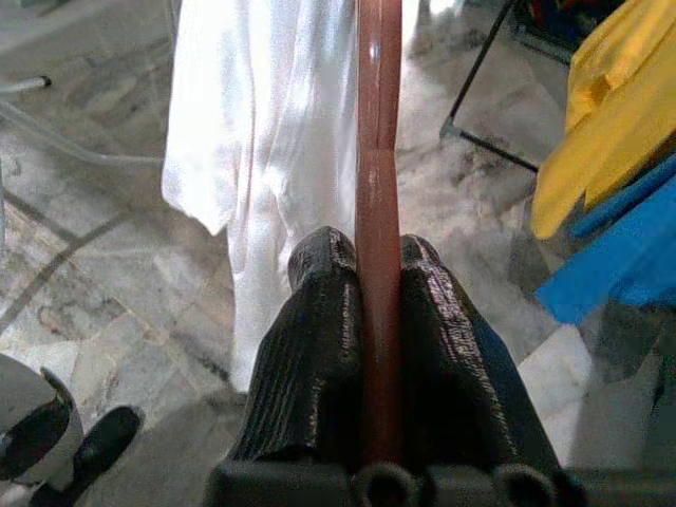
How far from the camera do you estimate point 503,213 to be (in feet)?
3.547

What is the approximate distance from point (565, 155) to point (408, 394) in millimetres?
713

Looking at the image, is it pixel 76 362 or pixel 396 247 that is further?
pixel 76 362

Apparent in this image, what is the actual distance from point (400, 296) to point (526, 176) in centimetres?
121.7

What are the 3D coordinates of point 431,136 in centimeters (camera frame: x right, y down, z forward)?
(25.7, -31.3, 119.4)

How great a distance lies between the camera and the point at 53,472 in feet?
1.585

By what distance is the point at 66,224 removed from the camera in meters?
0.880

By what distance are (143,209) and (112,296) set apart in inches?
8.10

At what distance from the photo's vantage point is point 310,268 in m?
0.078

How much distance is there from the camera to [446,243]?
1.002 m

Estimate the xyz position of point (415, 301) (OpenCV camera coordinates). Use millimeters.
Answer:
(12, 8, 69)

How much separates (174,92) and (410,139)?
36.72 inches

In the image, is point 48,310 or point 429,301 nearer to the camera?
point 429,301

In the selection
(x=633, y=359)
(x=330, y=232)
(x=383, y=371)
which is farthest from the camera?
(x=633, y=359)

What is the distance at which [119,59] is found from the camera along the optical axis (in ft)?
3.785

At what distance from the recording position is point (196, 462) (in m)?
0.697

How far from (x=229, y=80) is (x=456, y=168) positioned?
3.150 feet

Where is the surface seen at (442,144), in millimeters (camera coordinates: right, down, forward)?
(284, -290, 1184)

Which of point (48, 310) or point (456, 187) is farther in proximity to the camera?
point (456, 187)

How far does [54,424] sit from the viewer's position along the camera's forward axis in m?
0.414

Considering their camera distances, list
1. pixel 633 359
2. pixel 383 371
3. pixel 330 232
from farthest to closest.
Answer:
pixel 633 359, pixel 330 232, pixel 383 371

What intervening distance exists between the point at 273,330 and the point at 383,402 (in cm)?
2.0

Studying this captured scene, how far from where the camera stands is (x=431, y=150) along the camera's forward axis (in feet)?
3.822
